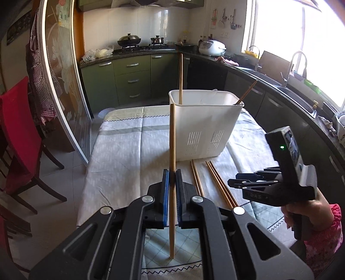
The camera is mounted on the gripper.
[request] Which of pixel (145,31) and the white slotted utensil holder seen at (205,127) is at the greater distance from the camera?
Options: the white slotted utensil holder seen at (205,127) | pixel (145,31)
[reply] pixel (145,31)
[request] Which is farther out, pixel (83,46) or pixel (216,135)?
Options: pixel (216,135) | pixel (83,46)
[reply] pixel (83,46)
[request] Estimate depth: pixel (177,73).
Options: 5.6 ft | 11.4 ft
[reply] 5.6 ft
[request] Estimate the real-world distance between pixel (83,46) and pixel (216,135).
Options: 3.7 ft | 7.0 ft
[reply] 7.0 ft
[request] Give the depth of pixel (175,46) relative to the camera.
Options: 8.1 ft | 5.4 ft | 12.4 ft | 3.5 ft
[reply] 5.4 ft
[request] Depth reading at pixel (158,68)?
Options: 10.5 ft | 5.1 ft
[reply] 5.1 ft
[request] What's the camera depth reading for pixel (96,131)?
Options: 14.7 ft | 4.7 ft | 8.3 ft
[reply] 4.7 ft
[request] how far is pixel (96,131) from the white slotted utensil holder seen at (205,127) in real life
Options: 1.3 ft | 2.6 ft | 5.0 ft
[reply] 5.0 ft
